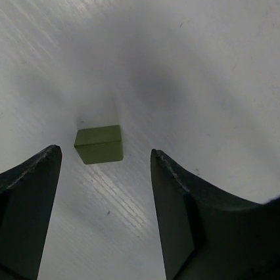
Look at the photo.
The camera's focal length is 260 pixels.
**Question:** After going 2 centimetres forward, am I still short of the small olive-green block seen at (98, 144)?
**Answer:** nope

